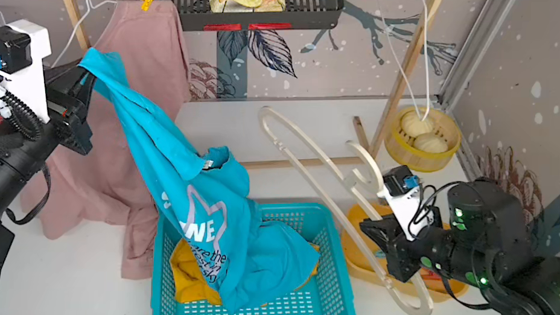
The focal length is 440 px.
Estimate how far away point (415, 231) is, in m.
0.58
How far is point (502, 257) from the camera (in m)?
0.47
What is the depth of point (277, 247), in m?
0.84
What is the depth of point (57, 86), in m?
0.44
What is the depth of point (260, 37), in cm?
115.3
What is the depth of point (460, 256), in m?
0.53
